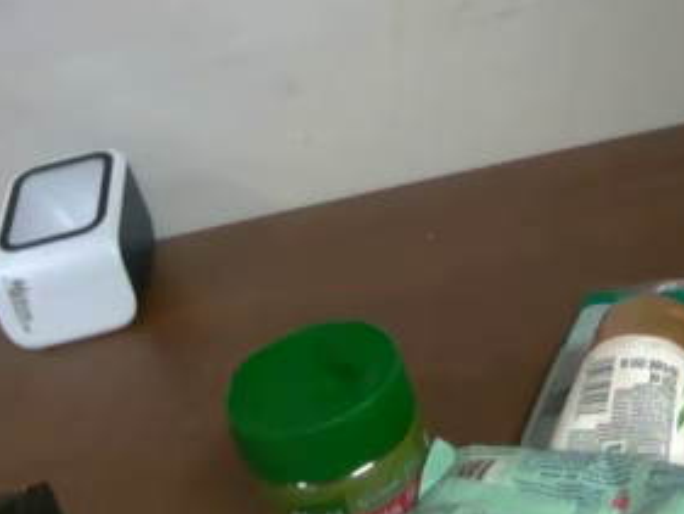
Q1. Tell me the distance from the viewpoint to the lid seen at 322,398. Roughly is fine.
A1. The lid seen at 322,398 has a depth from the camera of 0.27 m.

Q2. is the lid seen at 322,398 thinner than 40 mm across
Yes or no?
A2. no

